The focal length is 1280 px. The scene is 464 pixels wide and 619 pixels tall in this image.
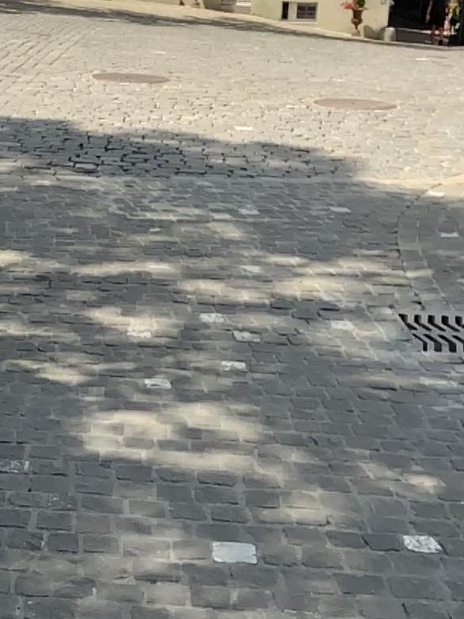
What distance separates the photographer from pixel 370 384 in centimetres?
448

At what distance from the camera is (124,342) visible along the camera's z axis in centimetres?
469

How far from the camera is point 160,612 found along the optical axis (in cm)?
280

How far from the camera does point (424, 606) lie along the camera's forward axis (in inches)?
116

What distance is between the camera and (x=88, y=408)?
3998mm
